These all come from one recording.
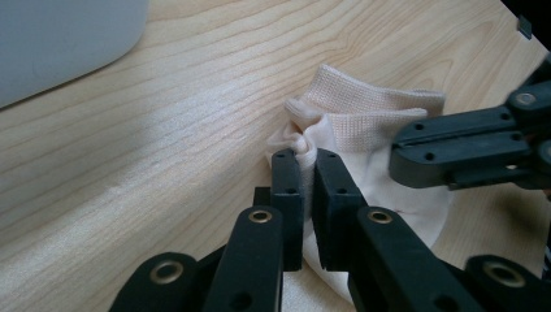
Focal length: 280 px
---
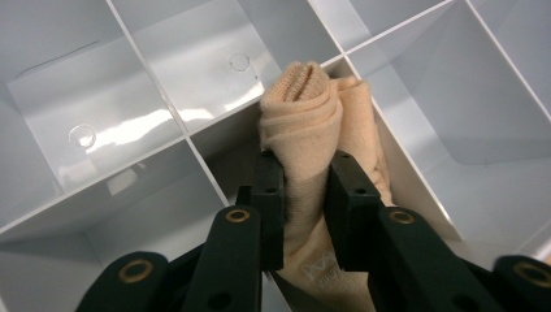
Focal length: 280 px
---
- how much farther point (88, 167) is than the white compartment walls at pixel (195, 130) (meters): 0.044
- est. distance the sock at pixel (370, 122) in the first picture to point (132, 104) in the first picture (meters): 0.099
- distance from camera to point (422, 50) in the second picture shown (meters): 0.142
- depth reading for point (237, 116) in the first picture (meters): 0.133
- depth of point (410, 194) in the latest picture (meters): 0.105
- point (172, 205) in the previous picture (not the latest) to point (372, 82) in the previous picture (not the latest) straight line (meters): 0.147
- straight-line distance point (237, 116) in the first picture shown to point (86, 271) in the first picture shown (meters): 0.082
